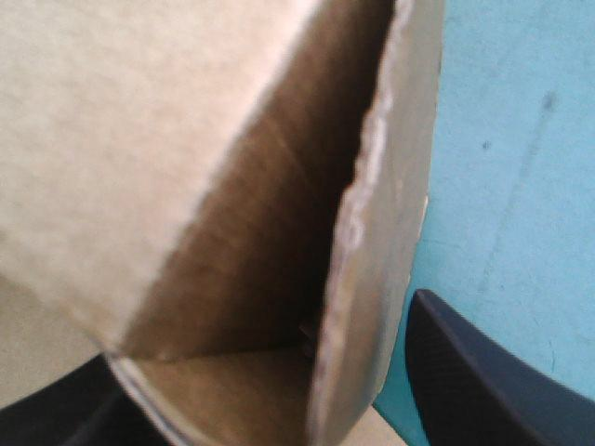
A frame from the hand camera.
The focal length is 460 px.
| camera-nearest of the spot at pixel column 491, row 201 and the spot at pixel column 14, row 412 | spot at pixel column 14, row 412 |
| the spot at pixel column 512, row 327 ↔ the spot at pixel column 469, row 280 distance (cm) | 3 |
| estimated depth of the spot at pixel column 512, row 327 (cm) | 21 |
